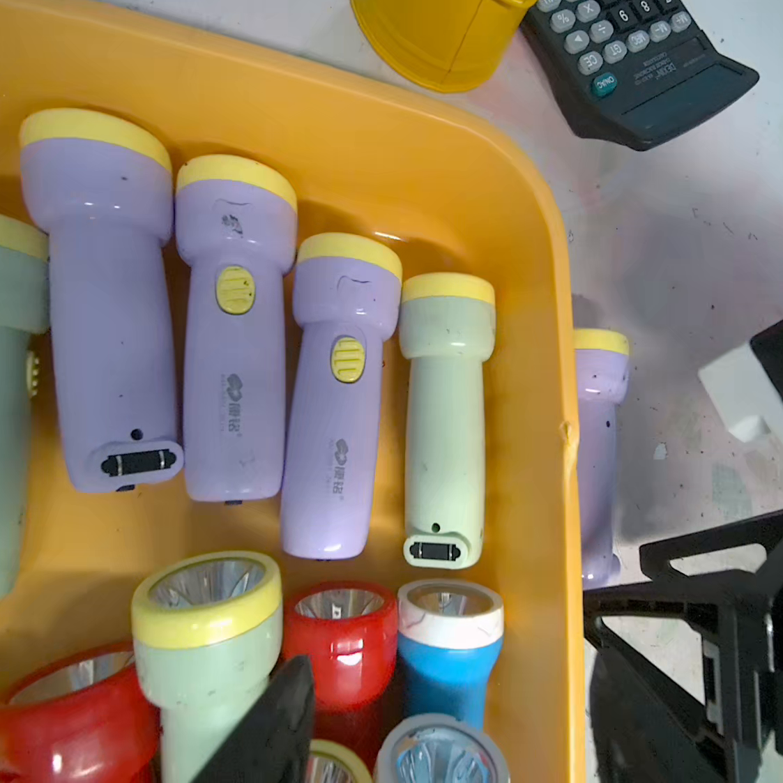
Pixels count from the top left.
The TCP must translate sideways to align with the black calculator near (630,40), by eleven centimetres right.
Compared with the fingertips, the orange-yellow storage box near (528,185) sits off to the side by three centimetres right.
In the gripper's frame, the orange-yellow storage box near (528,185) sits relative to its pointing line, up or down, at seven centimetres up.
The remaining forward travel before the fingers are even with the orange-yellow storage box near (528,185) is fourteen centimetres.
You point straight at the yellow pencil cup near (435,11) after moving one centimetre left and fourteen centimetres up.
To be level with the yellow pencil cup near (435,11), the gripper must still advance twenty centimetres.
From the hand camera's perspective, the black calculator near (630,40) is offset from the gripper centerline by fourteen centimetres up.
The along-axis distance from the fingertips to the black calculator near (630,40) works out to twenty-eight centimetres.
